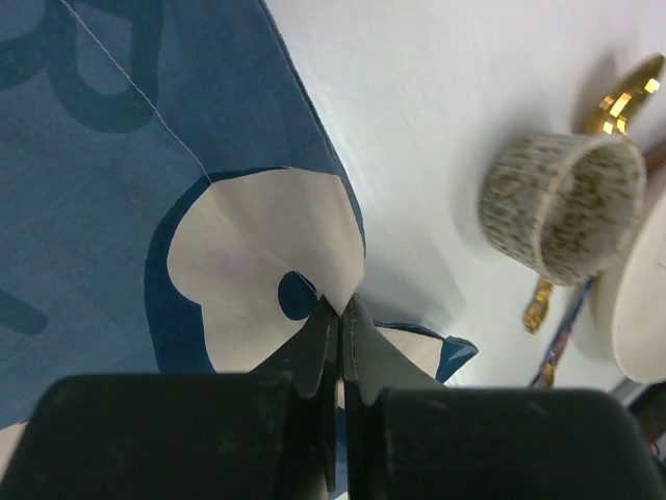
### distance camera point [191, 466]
Roughly 3.0 centimetres

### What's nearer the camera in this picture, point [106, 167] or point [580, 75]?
Point [106, 167]

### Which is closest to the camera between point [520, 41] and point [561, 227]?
Point [520, 41]

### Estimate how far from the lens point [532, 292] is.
Roughly 24.5 centimetres

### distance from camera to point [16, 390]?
Roughly 13.5 centimetres

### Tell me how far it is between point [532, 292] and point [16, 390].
Roughly 25.2 centimetres

